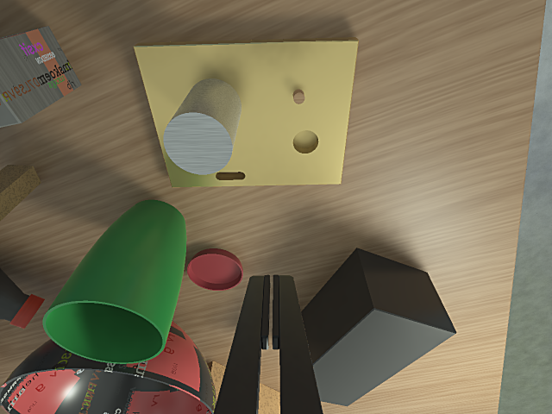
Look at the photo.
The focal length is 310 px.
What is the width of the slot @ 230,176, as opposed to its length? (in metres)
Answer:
0.007 metres
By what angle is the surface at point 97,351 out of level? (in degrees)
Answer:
90°
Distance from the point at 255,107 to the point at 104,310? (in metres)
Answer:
0.182 metres
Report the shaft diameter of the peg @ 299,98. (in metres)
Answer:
0.007 metres
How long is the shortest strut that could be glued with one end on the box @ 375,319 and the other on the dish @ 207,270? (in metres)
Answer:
0.084 metres
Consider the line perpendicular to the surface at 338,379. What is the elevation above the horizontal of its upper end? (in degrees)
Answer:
90°
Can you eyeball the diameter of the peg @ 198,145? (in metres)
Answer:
0.034 metres
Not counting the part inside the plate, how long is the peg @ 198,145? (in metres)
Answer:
0.055 metres
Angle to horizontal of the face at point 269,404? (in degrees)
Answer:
90°
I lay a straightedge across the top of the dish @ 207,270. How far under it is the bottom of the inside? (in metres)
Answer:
0.007 metres
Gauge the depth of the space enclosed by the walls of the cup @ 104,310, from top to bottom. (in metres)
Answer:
0.103 metres
